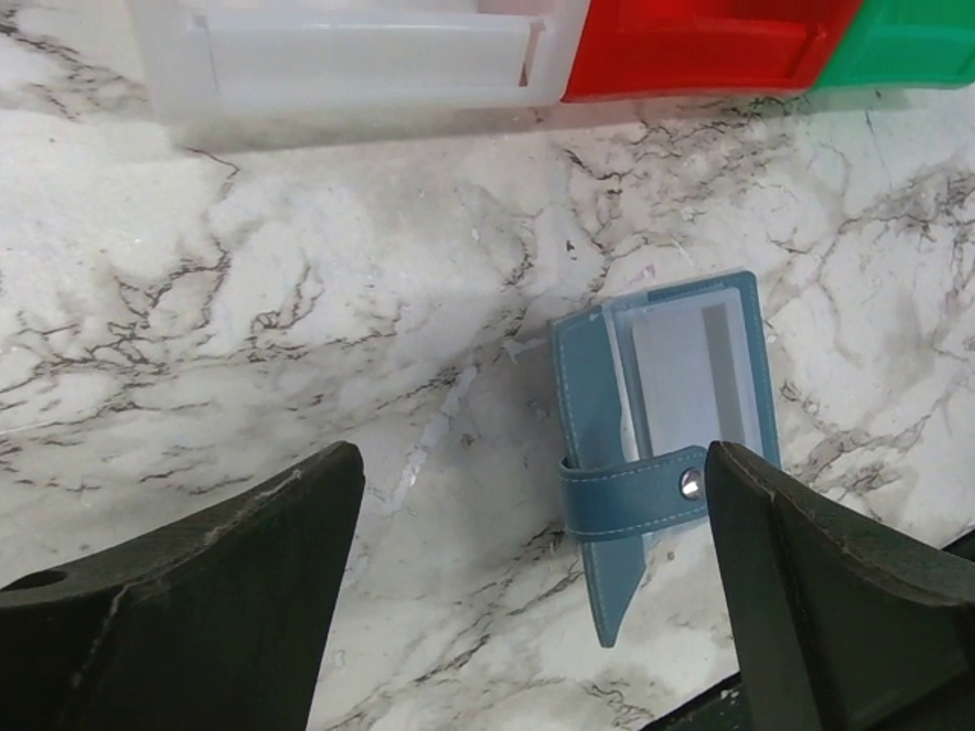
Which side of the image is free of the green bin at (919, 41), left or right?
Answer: left
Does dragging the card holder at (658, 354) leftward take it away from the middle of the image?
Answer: no
